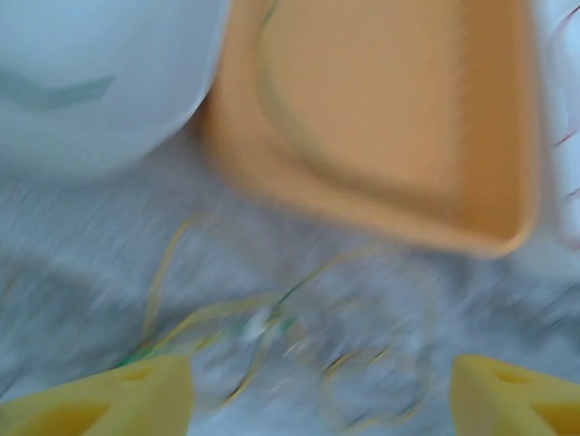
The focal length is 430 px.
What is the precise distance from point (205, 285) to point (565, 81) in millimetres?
521

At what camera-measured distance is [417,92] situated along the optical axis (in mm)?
372

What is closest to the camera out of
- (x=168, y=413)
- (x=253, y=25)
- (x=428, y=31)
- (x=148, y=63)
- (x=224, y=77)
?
(x=168, y=413)

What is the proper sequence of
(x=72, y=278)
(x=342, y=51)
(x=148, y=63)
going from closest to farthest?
1. (x=72, y=278)
2. (x=148, y=63)
3. (x=342, y=51)

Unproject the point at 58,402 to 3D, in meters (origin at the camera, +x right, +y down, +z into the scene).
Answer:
(-0.039, 0.031, 0.073)

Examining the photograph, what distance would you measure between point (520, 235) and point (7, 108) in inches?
12.65

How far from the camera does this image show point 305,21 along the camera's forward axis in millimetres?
326

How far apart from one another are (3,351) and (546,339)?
43.6 cm

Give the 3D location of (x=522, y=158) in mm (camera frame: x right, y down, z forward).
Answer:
(180, -46, 320)

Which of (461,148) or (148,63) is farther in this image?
(461,148)

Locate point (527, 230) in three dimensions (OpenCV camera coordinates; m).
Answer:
(0.171, 0.009, 0.298)

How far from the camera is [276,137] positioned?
0.295 metres

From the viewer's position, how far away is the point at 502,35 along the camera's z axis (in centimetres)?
36.5

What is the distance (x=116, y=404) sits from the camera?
71 millimetres

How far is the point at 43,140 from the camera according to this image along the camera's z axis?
164 mm

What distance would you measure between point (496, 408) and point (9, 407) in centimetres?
8.0

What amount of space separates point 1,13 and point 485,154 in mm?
337

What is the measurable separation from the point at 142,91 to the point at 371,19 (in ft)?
0.707

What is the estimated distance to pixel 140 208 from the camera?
247 millimetres

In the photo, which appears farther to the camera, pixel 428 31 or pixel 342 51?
pixel 428 31

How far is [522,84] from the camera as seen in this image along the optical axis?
0.338m

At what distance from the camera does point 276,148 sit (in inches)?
11.53

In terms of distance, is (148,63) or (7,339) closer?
(7,339)
